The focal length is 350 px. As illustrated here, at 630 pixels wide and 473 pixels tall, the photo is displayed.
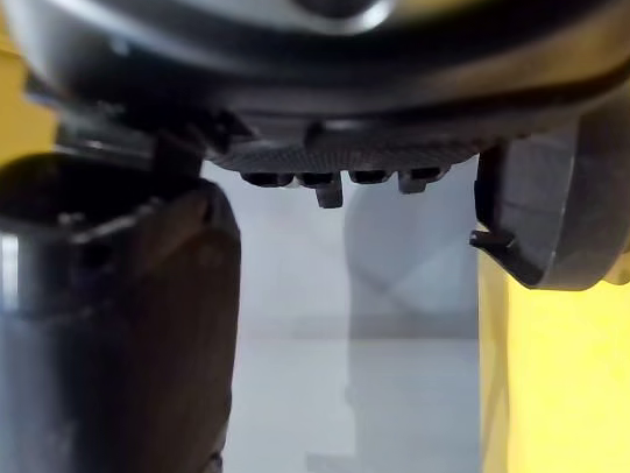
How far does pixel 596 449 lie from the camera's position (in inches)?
8.75

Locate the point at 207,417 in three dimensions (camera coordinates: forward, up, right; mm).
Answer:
(72, -38, -22)

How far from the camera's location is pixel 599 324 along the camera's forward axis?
22.4cm

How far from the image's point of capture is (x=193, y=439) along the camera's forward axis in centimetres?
6.7

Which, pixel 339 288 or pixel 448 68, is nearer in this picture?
pixel 448 68

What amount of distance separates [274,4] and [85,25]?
25mm

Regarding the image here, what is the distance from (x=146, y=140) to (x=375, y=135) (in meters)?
0.04

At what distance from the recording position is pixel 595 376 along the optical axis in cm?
22.8

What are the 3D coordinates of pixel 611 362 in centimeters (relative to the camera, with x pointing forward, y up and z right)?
(20.7, -7.7, 18.1)

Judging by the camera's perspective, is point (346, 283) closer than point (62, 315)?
No

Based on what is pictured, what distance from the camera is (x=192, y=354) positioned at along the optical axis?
2.53 inches

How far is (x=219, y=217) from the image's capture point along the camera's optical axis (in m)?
0.07

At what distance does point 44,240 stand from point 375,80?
0.158 feet

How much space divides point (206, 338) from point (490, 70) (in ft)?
0.22

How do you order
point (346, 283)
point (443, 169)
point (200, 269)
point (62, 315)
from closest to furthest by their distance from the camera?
point (62, 315), point (200, 269), point (443, 169), point (346, 283)

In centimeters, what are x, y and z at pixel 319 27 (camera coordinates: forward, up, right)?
(4.7, 2.7, 0.1)

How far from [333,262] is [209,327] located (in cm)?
61.2

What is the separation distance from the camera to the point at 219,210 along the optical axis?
0.230 feet

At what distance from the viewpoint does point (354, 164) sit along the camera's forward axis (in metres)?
0.08

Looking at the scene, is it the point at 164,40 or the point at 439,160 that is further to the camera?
the point at 439,160

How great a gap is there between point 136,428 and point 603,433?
28.4 cm

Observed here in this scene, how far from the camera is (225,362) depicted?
0.08 metres

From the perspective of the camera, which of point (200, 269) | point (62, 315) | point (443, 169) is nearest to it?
point (62, 315)
